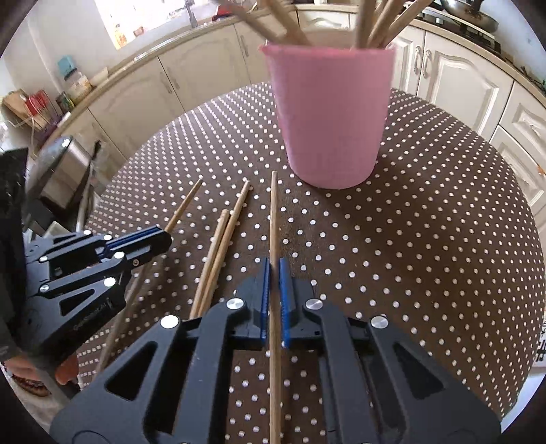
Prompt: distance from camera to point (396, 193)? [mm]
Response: About 148 mm.

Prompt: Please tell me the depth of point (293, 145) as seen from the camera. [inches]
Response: I'd estimate 5 in.

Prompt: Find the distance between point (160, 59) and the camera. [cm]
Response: That's 69 cm.

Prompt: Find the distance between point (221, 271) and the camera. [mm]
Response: It's about 142 mm away.

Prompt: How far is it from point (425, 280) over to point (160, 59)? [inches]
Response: roughly 46 in

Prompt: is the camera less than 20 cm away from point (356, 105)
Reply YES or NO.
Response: YES.

